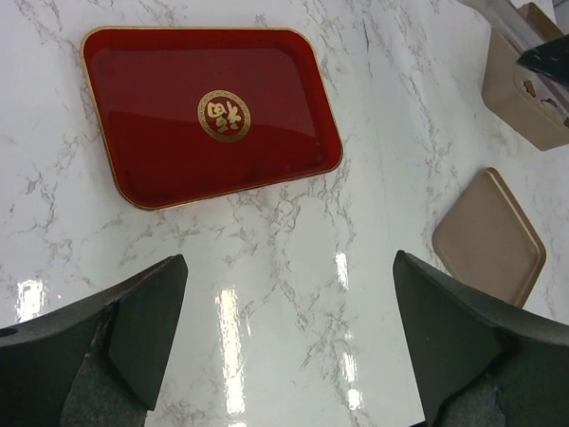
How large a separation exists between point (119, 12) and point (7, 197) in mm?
198

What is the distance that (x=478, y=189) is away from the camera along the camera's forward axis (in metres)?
0.545

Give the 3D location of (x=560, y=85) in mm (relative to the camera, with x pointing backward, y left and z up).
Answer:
(-330, -251, 116)

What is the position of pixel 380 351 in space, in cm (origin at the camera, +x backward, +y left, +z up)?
(-42.2, -11.1, -15.9)

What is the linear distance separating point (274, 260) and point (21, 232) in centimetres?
21.8

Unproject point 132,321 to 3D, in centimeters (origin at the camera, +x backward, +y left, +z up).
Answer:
(-10.1, 4.1, -2.9)

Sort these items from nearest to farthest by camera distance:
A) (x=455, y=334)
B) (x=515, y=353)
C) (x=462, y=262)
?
(x=515, y=353), (x=455, y=334), (x=462, y=262)

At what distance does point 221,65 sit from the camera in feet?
1.276

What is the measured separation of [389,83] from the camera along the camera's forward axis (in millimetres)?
498

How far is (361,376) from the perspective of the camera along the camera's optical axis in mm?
406

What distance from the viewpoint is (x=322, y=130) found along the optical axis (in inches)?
16.85

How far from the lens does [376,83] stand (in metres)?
0.488

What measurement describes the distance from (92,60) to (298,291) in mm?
291

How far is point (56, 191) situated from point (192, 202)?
0.366 feet

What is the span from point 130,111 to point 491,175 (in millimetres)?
510

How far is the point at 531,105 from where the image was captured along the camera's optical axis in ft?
1.832

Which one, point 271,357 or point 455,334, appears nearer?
point 455,334

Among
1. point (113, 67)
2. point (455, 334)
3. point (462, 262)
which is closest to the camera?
point (455, 334)

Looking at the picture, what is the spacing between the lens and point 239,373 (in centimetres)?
34.7

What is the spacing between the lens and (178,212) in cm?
34.7

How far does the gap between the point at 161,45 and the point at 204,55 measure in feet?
0.139

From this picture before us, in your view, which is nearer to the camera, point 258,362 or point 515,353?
point 515,353

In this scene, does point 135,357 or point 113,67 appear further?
point 113,67
